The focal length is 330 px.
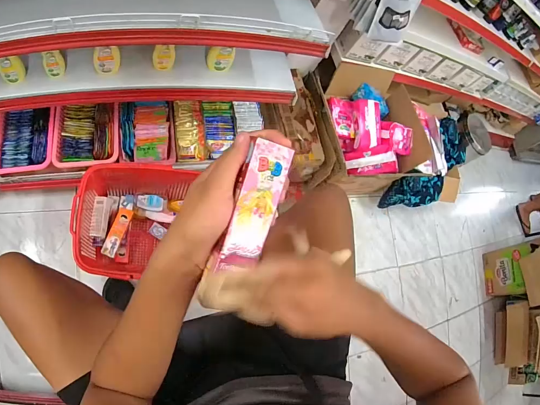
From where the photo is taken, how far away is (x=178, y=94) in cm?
80.1

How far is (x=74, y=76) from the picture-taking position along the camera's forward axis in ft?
2.184

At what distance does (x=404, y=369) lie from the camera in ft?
1.164

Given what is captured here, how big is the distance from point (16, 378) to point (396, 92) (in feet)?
5.402

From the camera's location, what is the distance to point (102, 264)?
88.8cm

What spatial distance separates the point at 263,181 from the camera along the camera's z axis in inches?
11.20

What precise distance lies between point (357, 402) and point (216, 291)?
113.0 centimetres

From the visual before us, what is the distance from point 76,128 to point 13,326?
0.661 meters

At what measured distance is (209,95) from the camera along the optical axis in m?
0.837

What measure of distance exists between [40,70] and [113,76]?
199mm

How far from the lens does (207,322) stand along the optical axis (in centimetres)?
61.8

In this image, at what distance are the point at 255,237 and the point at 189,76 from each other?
2.040 ft

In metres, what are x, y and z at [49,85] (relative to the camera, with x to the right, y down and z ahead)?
(-0.526, -0.297, 0.646)

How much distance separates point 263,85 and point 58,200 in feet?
2.349

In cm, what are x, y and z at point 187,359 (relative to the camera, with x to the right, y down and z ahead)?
(-15.6, 32.1, 60.7)

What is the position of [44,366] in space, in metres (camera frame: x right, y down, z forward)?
(-0.320, 0.248, 0.362)

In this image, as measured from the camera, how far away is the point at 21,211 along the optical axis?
832 millimetres

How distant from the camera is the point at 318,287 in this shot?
0.288 meters
